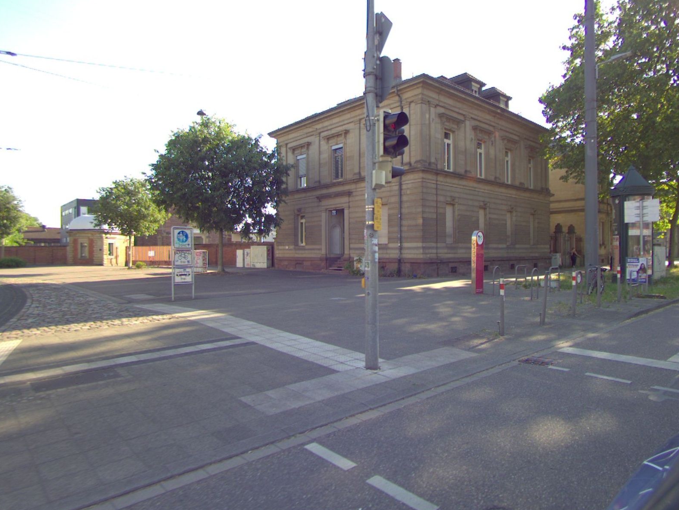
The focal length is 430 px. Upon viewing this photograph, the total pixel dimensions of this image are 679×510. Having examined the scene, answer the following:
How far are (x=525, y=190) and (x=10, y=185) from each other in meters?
42.8

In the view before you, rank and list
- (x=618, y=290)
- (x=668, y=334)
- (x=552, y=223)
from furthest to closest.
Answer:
(x=552, y=223) > (x=618, y=290) > (x=668, y=334)

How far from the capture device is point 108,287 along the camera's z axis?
700 inches

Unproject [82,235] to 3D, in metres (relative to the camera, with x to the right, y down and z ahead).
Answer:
(-25.60, -1.94, 41.06)

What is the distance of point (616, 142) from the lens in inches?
1064

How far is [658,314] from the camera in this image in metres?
11.0

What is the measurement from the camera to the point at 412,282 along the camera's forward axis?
60.4 feet

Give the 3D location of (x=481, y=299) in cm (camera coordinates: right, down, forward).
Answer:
(413, 123, 1272)

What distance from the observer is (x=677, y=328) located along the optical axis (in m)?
8.78

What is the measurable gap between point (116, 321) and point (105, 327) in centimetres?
85

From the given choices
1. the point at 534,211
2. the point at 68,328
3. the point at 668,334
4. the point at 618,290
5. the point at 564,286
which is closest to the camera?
the point at 68,328

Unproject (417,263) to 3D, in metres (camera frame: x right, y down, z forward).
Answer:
(3.93, 0.40, 21.92)

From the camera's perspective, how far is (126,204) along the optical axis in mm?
30828

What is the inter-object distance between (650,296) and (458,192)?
11.3 metres

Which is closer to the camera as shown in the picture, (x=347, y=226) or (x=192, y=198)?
(x=192, y=198)

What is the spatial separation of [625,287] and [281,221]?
20.8m

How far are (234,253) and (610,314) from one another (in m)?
29.2

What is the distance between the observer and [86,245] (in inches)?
1614

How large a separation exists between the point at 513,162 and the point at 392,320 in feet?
77.1

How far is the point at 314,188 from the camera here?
2773 centimetres

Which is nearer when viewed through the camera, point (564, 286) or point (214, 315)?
point (214, 315)

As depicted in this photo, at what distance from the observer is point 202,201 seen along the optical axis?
73.9 ft

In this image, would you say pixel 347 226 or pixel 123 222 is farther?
pixel 123 222
